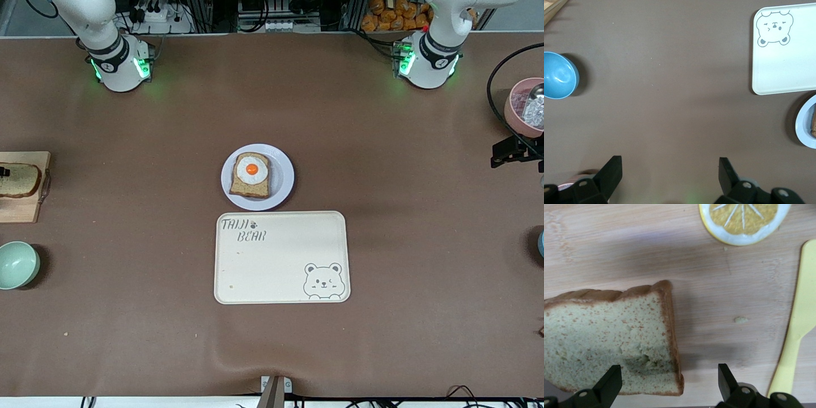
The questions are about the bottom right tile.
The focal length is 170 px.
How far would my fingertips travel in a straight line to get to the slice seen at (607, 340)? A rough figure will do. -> ~6 centimetres
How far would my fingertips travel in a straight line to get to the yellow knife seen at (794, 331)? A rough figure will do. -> ~12 centimetres
